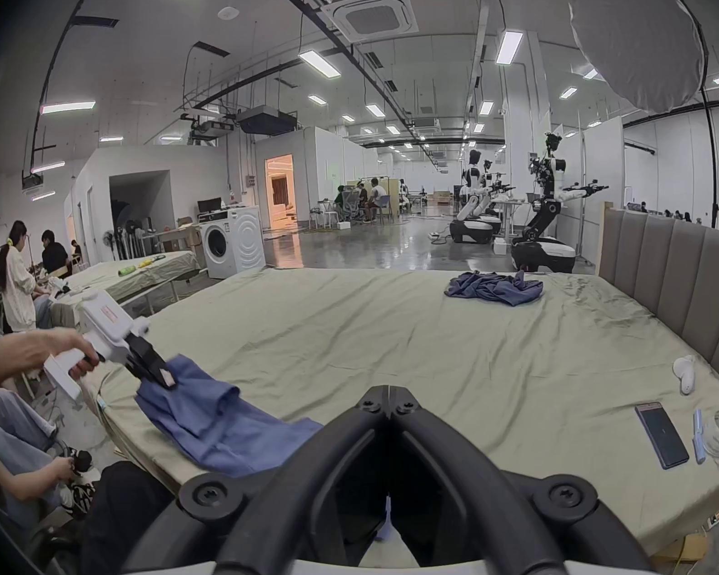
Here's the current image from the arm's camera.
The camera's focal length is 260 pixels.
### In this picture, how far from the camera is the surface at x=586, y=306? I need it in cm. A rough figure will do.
It's about 65 centimetres away.

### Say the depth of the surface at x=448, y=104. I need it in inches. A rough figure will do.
273 inches from the camera.

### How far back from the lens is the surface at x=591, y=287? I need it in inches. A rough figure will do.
31 inches or so.

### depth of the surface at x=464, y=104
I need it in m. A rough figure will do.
The depth is 6.77 metres.

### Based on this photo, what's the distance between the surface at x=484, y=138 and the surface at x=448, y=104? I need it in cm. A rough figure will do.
The distance is about 181 centimetres.

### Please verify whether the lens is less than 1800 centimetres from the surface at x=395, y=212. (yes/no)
yes

